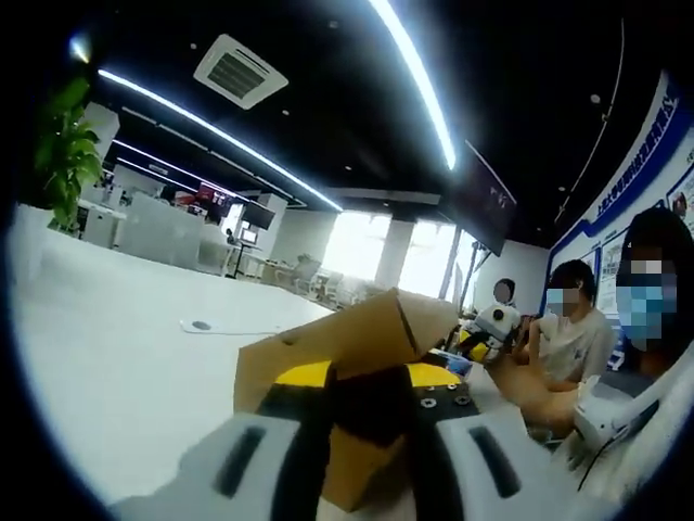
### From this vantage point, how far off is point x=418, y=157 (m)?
3.001

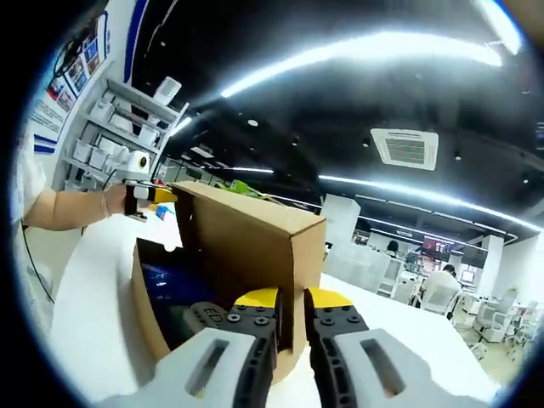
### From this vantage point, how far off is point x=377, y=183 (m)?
3.690

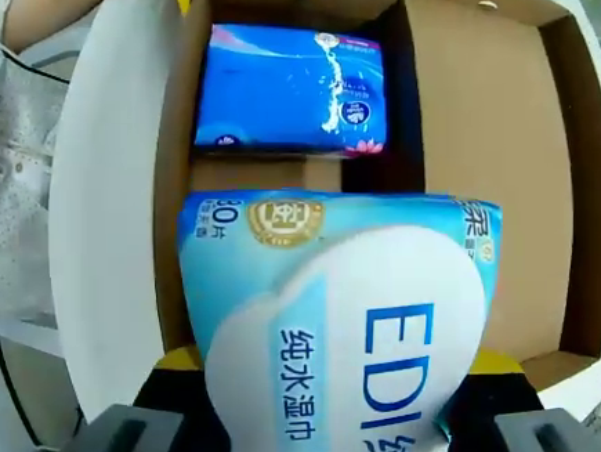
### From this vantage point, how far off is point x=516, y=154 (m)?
0.158

